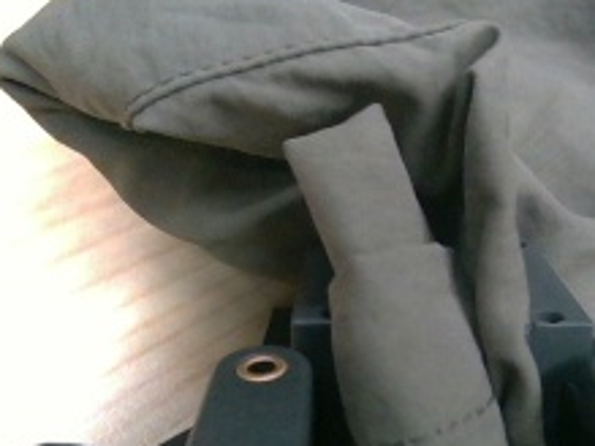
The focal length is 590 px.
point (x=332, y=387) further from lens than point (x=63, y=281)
no

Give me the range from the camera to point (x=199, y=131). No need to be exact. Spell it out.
nine centimetres

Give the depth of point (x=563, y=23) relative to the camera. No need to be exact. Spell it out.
sixteen centimetres

